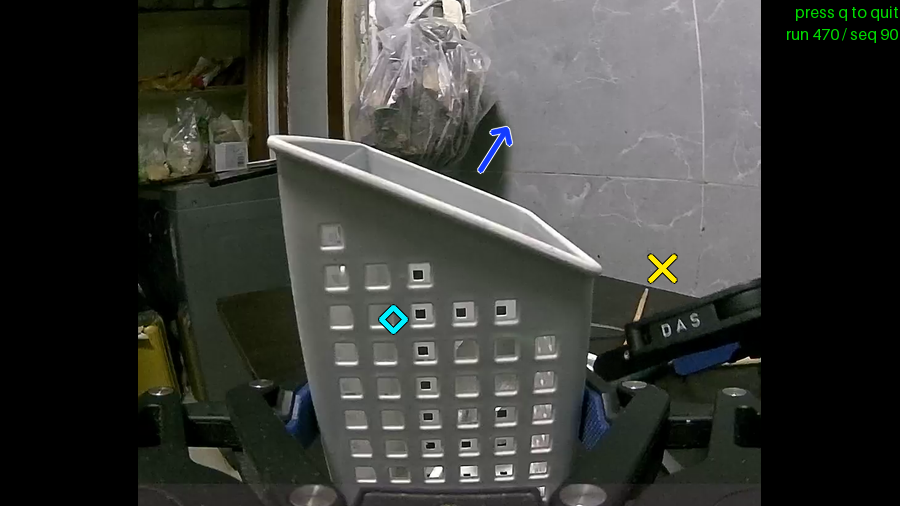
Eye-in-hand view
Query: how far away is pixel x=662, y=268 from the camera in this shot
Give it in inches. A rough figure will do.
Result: around 22in
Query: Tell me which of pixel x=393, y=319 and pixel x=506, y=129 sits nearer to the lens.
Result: pixel x=393, y=319
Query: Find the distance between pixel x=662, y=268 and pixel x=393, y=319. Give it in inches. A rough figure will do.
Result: around 21in
